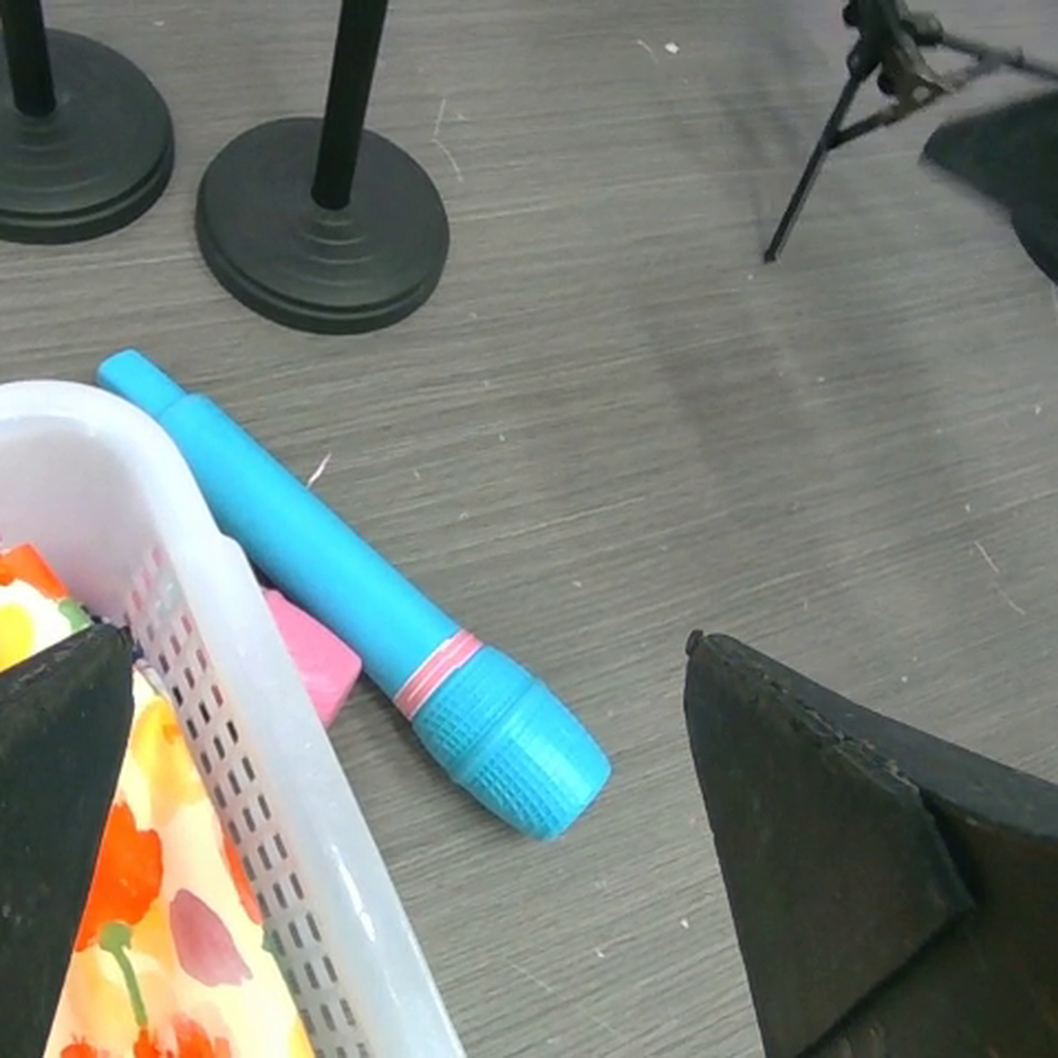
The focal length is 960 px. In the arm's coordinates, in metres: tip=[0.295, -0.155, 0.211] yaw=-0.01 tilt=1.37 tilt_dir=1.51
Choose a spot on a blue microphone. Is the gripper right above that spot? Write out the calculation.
Blue microphone: at (327, 560)
Spot straight below the gripper: (327, 782)
Offset right in the image ≈ 0.005 m
Offset up in the image ≈ 0.092 m
Image right, in the arm's axes = (cos(yaw), sin(yaw)) = (cos(-0.01), sin(-0.01)) = (1.000, -0.010)
Image up, in the arm's axes = (-sin(yaw), cos(yaw)) = (0.010, 1.000)
Move = offset right × image right + offset up × image up = 0.005 × (1.000, -0.010) + 0.092 × (0.010, 1.000) = (0.006, 0.092) m
Goal = tip + move = (0.295, -0.155) + (0.006, 0.092) = (0.301, -0.063) m
Distance to move = √(0.006² + 0.092²) = 0.092 m
Lined up (within 0.02 m)? 0.092 ≥ 0.02, so no
